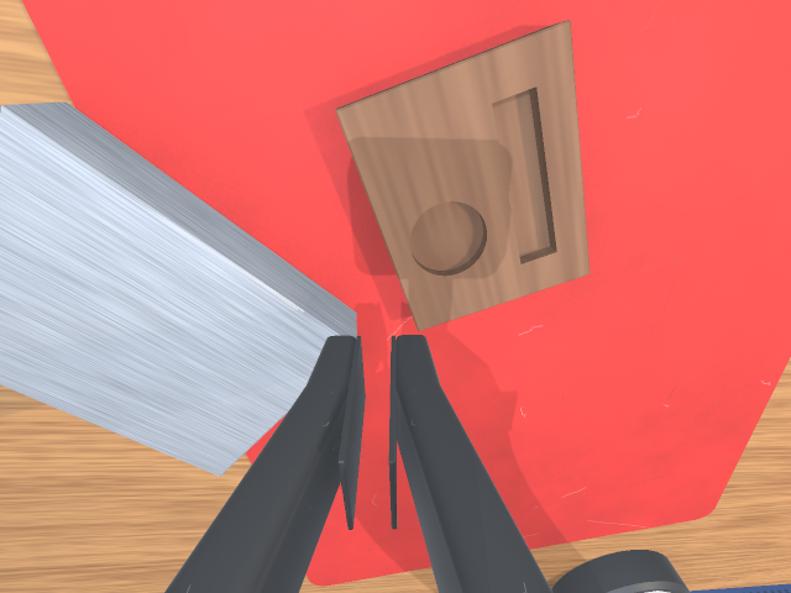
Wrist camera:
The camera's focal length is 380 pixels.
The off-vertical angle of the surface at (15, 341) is 90 degrees.
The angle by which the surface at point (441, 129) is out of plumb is 90 degrees.
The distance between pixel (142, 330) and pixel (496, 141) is 115mm.
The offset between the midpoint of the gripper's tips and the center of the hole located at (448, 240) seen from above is 34mm.
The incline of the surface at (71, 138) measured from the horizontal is 90 degrees.
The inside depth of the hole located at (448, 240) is 4mm.
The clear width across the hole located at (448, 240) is 25mm.
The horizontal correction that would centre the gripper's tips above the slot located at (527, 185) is 62mm.
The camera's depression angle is 60 degrees.
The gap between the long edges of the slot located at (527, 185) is 12mm.
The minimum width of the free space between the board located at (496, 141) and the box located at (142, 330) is 20mm.
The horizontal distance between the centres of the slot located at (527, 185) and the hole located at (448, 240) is 28mm.
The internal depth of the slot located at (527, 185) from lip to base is 5mm.
